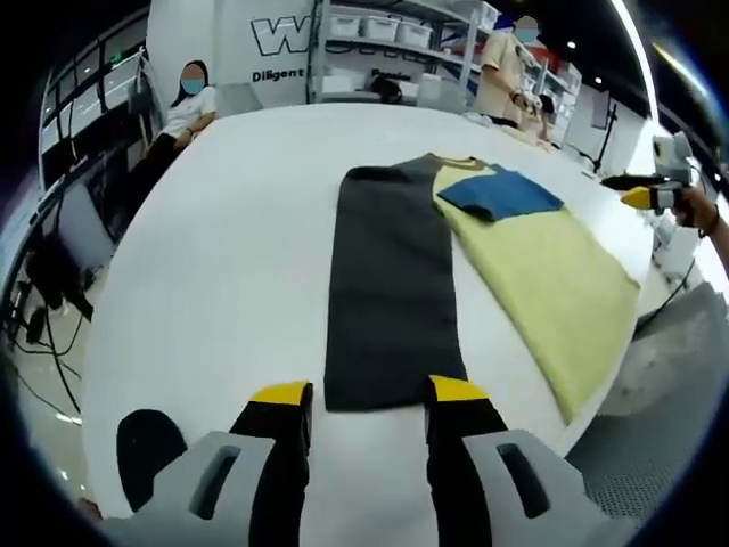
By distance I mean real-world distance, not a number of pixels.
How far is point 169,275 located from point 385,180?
27.6cm

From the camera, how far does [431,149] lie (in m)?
0.46

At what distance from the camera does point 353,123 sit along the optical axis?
1.839 feet

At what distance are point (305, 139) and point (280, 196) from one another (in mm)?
246

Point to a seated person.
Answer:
(188, 103)

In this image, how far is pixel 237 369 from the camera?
0.429 ft

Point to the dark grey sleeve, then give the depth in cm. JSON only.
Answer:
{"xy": [392, 279], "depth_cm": 19.3}

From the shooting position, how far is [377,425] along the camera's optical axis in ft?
0.39

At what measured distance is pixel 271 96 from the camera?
1816 mm

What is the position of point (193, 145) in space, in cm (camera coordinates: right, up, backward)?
(-47.9, 34.5, -45.2)

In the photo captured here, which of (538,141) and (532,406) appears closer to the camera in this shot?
(532,406)

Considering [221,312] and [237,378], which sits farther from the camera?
[221,312]

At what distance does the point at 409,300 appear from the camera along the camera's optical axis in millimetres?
182

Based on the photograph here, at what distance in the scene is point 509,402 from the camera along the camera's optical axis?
12.9cm

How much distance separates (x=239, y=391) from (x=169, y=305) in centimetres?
10.5

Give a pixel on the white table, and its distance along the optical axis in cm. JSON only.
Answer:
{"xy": [216, 263], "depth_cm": 18.9}

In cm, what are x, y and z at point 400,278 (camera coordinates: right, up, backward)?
(2.4, -0.4, -19.4)

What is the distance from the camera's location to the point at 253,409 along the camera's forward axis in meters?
0.07

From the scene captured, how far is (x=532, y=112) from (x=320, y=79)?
158.3 centimetres

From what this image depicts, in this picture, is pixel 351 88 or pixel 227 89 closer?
pixel 227 89

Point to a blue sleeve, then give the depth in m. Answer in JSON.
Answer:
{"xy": [499, 194], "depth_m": 0.331}
